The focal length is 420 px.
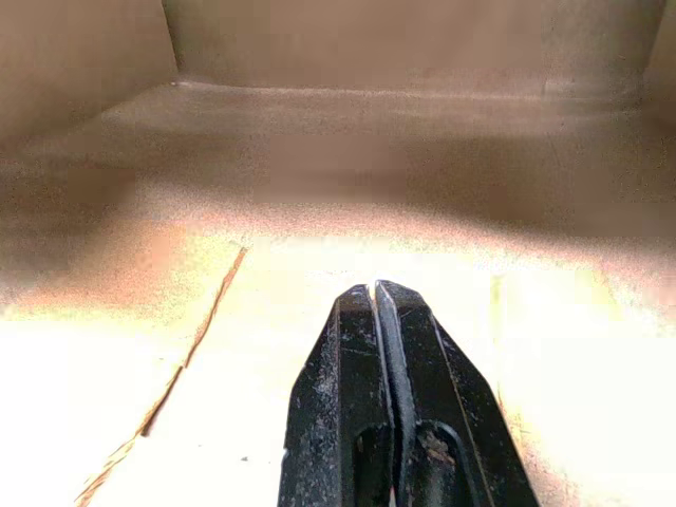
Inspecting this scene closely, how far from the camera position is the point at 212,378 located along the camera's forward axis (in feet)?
0.324

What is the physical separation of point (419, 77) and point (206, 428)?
0.220m

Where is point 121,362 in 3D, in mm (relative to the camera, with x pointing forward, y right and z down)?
(101, -52, 27)

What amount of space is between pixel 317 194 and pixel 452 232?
0.054 metres

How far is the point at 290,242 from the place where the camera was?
0.141m

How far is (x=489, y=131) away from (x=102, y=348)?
19.7 centimetres

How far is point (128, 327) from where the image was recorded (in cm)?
11.0

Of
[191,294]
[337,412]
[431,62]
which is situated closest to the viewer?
[337,412]

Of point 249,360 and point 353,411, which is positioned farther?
point 249,360

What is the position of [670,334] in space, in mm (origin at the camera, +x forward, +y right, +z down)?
(104, 85, 20)

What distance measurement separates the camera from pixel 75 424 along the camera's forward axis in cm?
9.0

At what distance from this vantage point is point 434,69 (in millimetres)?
235

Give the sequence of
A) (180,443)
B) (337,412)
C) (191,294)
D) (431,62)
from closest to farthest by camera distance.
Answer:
1. (337,412)
2. (180,443)
3. (191,294)
4. (431,62)

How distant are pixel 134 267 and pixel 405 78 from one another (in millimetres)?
188

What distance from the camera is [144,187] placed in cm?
17.1

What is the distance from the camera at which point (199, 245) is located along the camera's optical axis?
0.140m

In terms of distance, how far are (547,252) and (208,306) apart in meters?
0.104

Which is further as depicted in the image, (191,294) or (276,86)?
(276,86)

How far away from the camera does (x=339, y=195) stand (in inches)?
6.46

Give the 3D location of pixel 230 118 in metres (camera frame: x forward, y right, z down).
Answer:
(0.239, -0.059, -0.077)

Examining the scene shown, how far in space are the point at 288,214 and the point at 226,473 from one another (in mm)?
92

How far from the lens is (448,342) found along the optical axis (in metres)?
0.072

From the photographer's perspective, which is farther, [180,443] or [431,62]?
[431,62]
